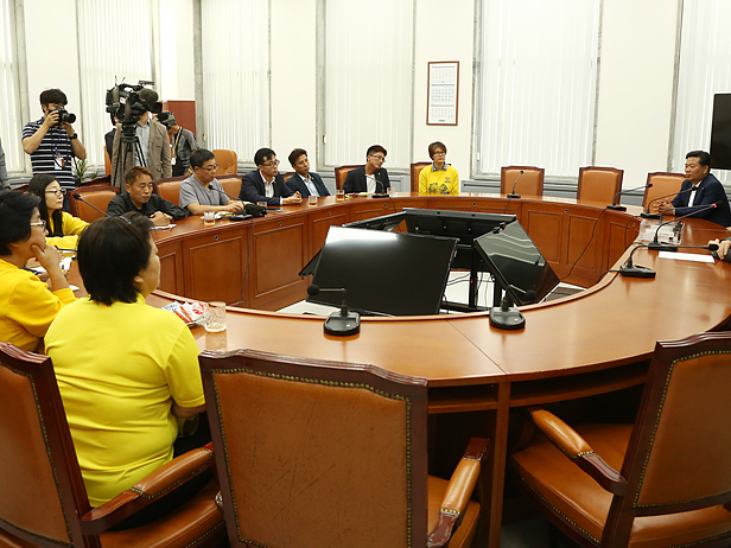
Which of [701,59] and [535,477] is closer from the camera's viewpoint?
[535,477]

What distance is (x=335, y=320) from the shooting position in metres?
2.05

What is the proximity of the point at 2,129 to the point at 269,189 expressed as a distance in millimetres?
3238

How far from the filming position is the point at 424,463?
1158mm

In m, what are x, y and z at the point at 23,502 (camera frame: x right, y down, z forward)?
(-0.72, 0.48, 1.34)

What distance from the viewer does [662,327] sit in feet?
6.96

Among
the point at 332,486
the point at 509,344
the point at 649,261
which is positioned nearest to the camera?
the point at 332,486

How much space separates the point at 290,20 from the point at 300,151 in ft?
10.4

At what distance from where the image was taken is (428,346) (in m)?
1.91

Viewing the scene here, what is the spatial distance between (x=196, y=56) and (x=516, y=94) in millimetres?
4421

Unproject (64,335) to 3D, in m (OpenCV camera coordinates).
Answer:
(-0.71, 0.14, 1.49)

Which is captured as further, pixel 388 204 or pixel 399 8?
pixel 399 8

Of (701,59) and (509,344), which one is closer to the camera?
(509,344)

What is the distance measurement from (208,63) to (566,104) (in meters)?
4.83

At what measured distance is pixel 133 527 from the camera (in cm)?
147

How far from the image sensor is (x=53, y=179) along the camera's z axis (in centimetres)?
337

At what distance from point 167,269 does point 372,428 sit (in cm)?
270

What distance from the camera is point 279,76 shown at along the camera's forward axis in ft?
27.0

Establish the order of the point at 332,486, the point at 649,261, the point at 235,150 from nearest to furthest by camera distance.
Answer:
1. the point at 332,486
2. the point at 649,261
3. the point at 235,150

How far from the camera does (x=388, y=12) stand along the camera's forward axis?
7.57m

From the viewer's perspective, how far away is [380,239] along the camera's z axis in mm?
2723

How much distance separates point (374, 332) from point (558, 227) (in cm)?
401

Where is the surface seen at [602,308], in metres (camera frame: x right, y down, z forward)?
(0.86, 0.13, 2.31)
